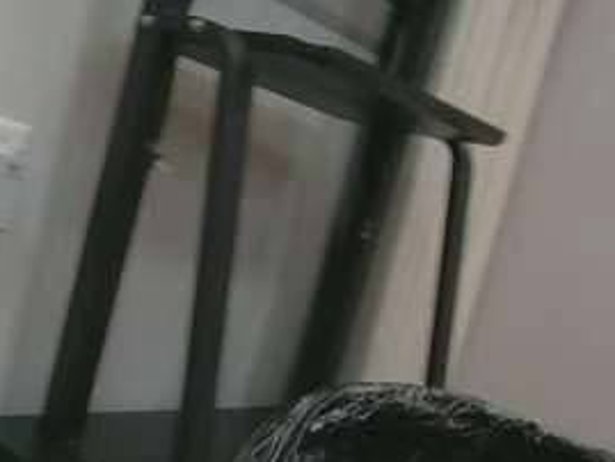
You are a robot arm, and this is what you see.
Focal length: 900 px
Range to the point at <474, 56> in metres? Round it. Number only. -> 1.5
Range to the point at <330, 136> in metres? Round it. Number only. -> 1.5
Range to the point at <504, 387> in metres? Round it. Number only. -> 1.7
